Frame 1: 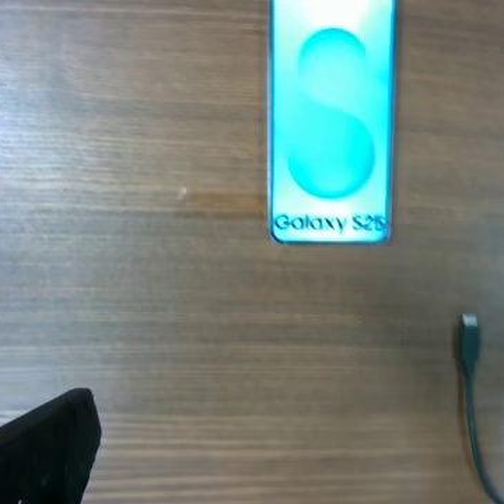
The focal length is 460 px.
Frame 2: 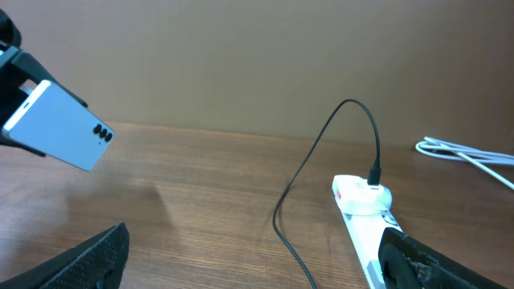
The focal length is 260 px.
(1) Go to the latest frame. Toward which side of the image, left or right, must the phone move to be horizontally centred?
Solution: right
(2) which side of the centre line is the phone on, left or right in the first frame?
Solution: right
